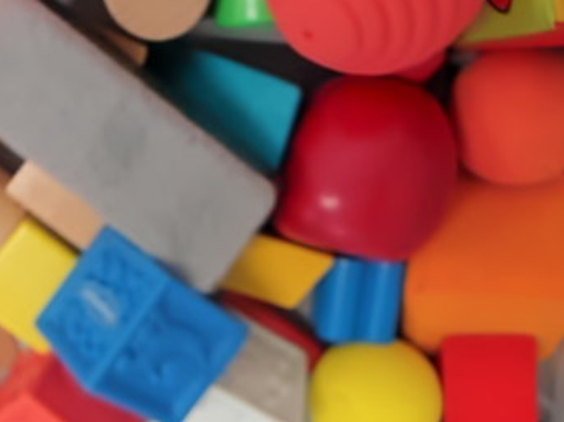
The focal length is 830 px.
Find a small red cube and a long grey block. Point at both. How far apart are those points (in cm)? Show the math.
Small red cube: at (487, 386), depth ≈ 38.5 cm
Long grey block: at (111, 139), depth ≈ 31.1 cm
Offset in the image plane ≈ 19.4 cm
Depth offset = 38.5 - 31.1 = 7.4 cm
Total distance = √(offset in the image plane² + depth offset²) = √(19.4² + 7.4²) = 20.8 cm
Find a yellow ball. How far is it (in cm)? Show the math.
Location: (375, 401)
Edge pixels: (311, 408), (443, 403)
Apparent size = √((443 - 311)² + (408 - 403)²) = 132 px
True size ≈ 6.0 cm
Depth = focal length · true size / apparent size = 830 · 6.0 / 132 = 37.7 cm
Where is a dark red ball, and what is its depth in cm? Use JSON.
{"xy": [370, 168], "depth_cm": 31.8}
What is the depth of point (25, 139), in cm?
32.1
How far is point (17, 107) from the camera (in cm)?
31.8
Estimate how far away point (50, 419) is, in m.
0.348
